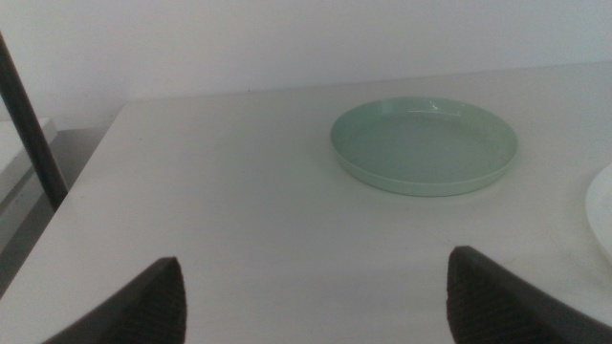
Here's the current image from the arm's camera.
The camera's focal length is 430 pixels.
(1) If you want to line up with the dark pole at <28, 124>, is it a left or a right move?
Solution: Left.
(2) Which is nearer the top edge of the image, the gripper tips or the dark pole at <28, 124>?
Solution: The dark pole at <28, 124>.
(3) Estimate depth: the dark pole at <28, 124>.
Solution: 0.394 metres.
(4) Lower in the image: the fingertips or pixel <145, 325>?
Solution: Pixel <145, 325>.
